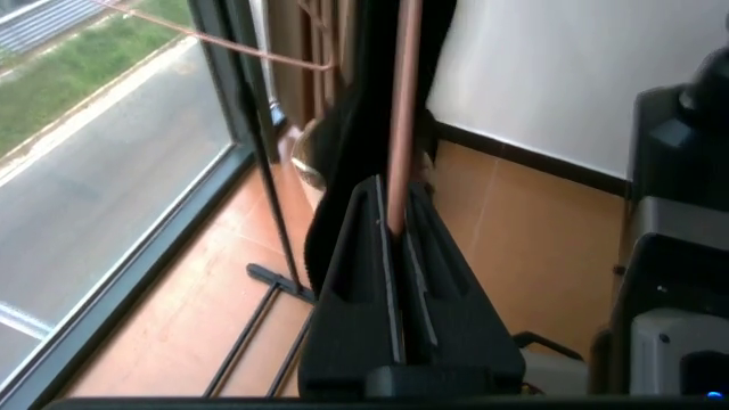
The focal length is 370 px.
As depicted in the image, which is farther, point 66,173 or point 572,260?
point 572,260

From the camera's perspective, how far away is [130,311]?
1143 millimetres

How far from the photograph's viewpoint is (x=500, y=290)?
1.319 meters

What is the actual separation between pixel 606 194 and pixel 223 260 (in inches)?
61.97

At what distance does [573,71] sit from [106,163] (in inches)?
58.87

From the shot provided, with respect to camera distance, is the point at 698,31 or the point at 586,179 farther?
the point at 586,179

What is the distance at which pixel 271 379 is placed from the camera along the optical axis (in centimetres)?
110.1

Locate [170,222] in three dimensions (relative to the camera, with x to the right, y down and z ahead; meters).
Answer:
(-0.658, 0.062, 1.268)

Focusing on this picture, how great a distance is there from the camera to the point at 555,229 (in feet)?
4.797

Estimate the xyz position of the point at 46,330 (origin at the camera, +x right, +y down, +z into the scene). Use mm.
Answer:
(-853, 342, 989)

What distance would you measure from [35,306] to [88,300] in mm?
139

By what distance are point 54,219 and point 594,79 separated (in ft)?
5.444

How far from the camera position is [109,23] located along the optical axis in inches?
35.59

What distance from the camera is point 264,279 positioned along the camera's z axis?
1268 mm

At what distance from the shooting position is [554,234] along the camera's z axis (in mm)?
1447

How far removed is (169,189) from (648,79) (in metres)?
1.599

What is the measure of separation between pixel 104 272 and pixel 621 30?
68.13 inches

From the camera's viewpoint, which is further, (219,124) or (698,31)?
(219,124)

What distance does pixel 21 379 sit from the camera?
95.7 centimetres

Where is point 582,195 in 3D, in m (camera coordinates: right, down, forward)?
(0.942, -0.040, 1.563)

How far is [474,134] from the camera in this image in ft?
5.514
